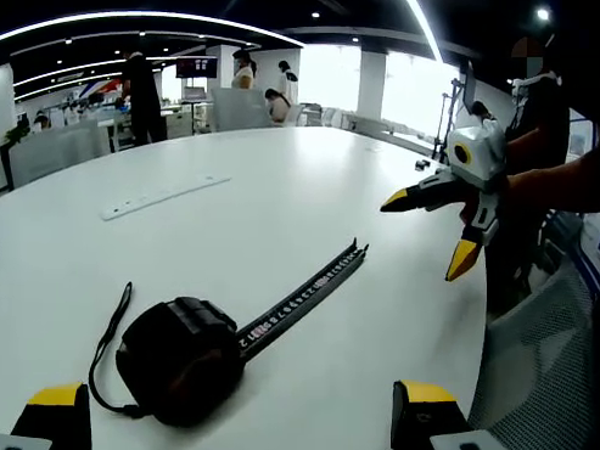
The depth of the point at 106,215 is 14.9 inches.
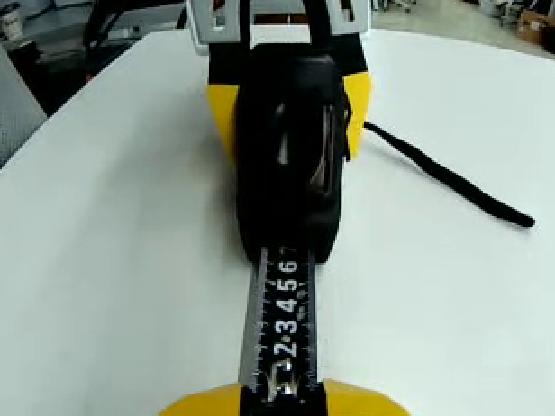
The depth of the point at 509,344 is 5.6 inches.
